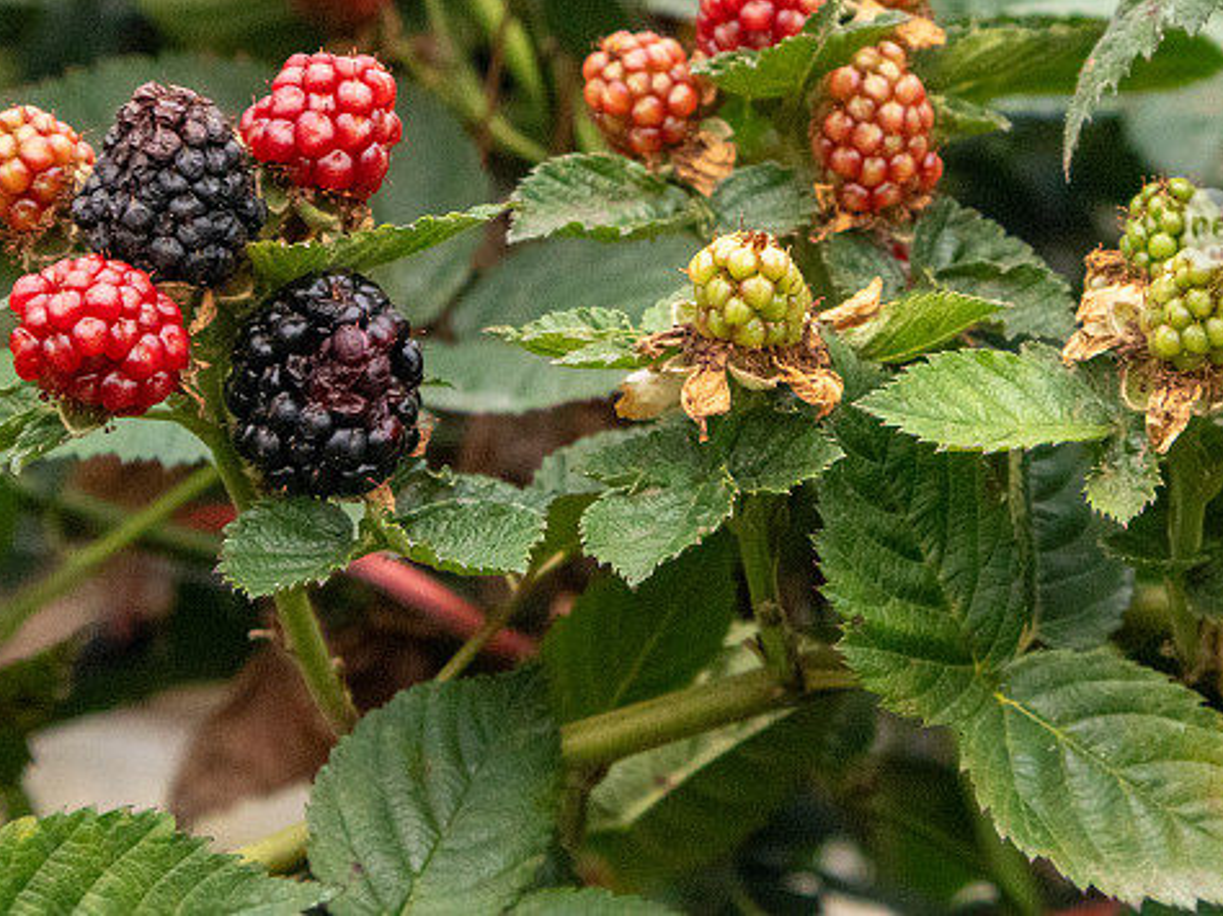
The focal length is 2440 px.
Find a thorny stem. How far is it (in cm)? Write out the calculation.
Location: (285, 599)
Edges: (202, 416), (347, 728)
Size in pixels = √((347 - 202)² + (728 - 416)²) = 344 px
True size ≈ 3.8 cm
Distance from the camera = focal length · true size / size in pixels = 2440 · 3.8 / 344 = 27.0 cm
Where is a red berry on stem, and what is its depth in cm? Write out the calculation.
Location: (99, 336)
Edges: (9, 298), (184, 370)
Size in pixels = √((184 - 9)² + (370 - 298)²) = 189 px
True size ≈ 1.8 cm
Distance from the camera = focal length · true size / size in pixels = 2440 · 1.8 / 189 = 23.2 cm
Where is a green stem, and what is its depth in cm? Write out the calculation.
Location: (630, 731)
Edges: (238, 855), (852, 674)
Size in pixels = √((852 - 238)² + (855 - 674)²) = 640 px
True size ≈ 7.4 cm
Distance from the camera = focal length · true size / size in pixels = 2440 · 7.4 / 640 = 28.2 cm
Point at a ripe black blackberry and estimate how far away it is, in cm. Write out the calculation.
Location: (326, 388)
Edges: (316, 494), (336, 272)
Size in pixels = √((336 - 316)² + (494 - 272)²) = 223 px
True size ≈ 2.2 cm
Distance from the camera = focal length · true size / size in pixels = 2440 · 2.2 / 223 = 24.1 cm
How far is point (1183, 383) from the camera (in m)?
0.245
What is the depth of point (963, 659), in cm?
26.3
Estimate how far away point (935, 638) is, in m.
0.260
